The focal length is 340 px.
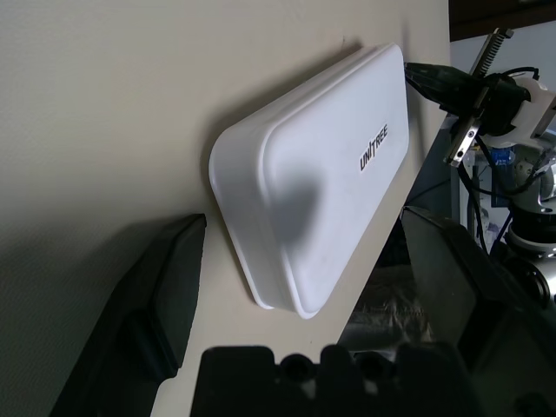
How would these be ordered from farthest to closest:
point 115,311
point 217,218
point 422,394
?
point 217,218
point 115,311
point 422,394

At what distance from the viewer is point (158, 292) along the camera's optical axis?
0.080 metres

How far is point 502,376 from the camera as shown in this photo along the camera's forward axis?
0.070m

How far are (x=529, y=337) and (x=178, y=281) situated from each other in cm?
8.1

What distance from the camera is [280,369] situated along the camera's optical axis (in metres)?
0.060

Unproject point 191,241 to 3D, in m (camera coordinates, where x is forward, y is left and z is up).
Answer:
(0.112, 0.029, -0.010)

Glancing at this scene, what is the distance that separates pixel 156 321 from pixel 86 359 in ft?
0.052

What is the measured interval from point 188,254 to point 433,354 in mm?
74

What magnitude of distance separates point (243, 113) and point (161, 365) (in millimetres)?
105

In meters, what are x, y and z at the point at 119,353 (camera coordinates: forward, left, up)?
(0.070, 0.033, -0.029)

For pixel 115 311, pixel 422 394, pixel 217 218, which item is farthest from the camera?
pixel 217 218

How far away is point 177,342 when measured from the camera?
8.9 cm

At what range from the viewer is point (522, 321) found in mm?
66

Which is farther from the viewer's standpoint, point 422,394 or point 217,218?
point 217,218

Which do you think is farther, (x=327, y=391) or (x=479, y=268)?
(x=479, y=268)

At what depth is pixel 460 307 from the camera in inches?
3.23

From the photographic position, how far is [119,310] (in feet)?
0.246

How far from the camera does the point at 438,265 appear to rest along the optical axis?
9.5 centimetres

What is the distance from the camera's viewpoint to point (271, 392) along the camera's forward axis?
5.6 cm

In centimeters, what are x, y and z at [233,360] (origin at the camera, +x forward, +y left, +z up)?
(6.2, 0.8, -2.7)

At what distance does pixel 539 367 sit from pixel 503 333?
10mm
